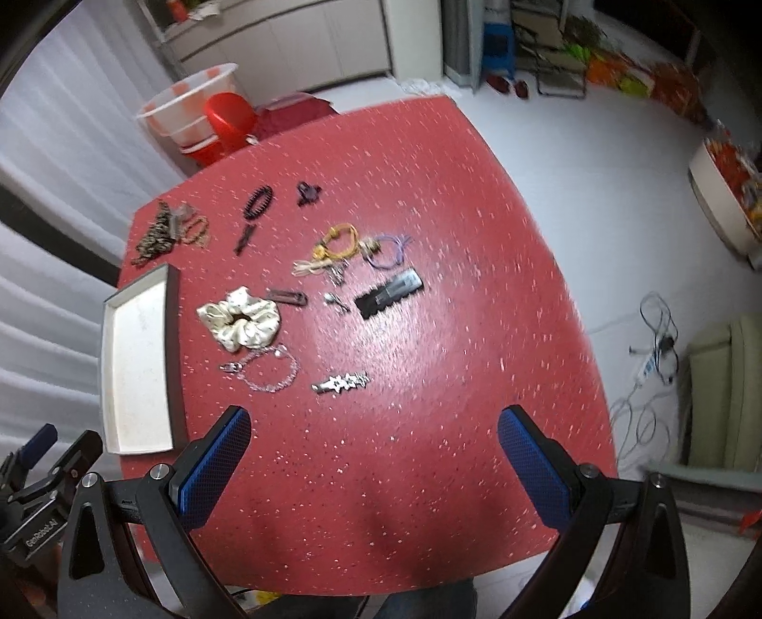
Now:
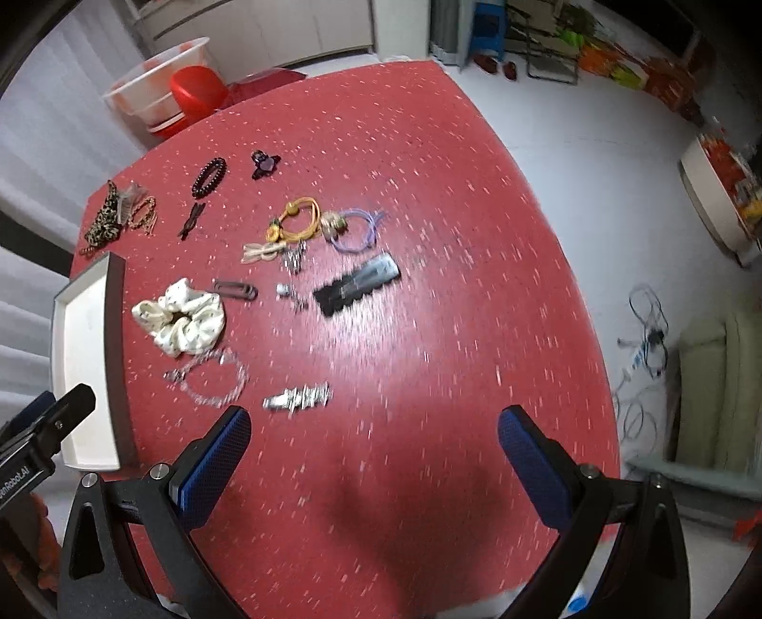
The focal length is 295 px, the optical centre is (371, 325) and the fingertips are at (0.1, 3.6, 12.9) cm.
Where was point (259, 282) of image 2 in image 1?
[309, 291]
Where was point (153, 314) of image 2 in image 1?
[216, 315]
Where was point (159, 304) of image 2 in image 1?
[221, 307]
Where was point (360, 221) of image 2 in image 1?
[390, 243]
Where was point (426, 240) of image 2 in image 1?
[443, 258]
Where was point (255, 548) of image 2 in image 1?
[294, 517]
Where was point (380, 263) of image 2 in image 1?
[406, 276]
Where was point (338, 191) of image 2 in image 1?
[372, 218]
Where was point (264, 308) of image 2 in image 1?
[313, 312]
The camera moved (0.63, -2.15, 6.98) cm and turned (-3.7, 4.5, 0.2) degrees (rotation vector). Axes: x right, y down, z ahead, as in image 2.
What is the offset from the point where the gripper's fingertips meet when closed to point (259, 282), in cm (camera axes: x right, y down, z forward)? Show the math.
Same point in image 1: (309, 291)
Lens distortion: too large to triangulate
Depth by eye ≈ 27.9 cm
Right of the camera ≈ -11.2 cm
Down from the camera ≈ -4.4 cm
From the fingertips = (right, down, depth) − fingertips = (-11.2, -4.4, 27.9) − (0.1, 3.6, 12.9) = (-11.3, -8.0, 15.0) cm
Would the fingertips close on that exact spot? no
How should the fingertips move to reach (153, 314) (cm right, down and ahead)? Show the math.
Same point in image 1: (216, 315)
Lens distortion: too large to triangulate
Depth by eye ≈ 24.1 cm
Right of the camera ≈ -22.4 cm
Down from the camera ≈ -1.2 cm
From the fingertips = (right, down, depth) − fingertips = (-22.4, -1.2, 24.1) − (0.1, 3.6, 12.9) = (-22.5, -4.8, 11.2) cm
Would the fingertips close on that exact spot? no
